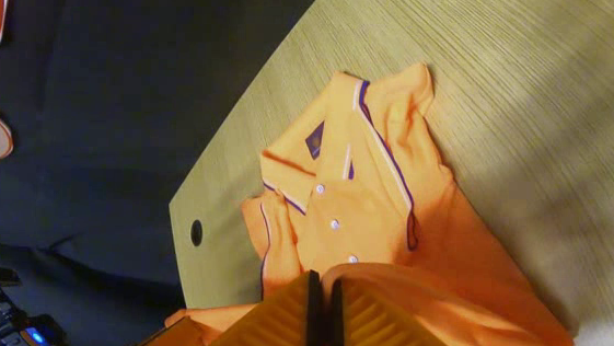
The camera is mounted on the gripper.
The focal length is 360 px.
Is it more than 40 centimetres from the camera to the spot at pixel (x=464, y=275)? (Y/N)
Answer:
N
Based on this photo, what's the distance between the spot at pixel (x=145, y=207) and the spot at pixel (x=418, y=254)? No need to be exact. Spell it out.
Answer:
Sixty-seven centimetres
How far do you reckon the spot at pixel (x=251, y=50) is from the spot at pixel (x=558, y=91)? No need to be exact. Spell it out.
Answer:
Forty-one centimetres
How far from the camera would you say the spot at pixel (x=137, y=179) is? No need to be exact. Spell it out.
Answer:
Sixty-six centimetres
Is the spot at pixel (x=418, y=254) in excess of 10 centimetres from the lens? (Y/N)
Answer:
Y
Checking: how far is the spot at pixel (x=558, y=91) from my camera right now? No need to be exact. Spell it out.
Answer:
Eighteen centimetres
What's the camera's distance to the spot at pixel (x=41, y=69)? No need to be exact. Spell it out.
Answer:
Thirty-five centimetres
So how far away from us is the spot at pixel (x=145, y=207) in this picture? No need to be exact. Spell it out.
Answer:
Seventy-four centimetres
